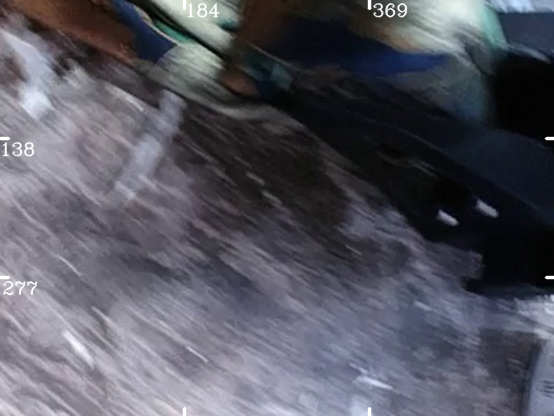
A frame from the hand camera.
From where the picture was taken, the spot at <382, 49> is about 0.112 meters away.
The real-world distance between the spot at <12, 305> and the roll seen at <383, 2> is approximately 0.108 meters.
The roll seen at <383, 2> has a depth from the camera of 0.111 meters.
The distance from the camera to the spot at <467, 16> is 0.116 meters.
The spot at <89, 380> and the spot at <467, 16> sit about 0.128 meters from each other.
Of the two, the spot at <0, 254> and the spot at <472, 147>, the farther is the spot at <472, 147>.
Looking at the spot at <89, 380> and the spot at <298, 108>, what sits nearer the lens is the spot at <89, 380>.
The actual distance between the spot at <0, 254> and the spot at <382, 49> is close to 0.096 meters.
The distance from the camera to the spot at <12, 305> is 0.102 meters.
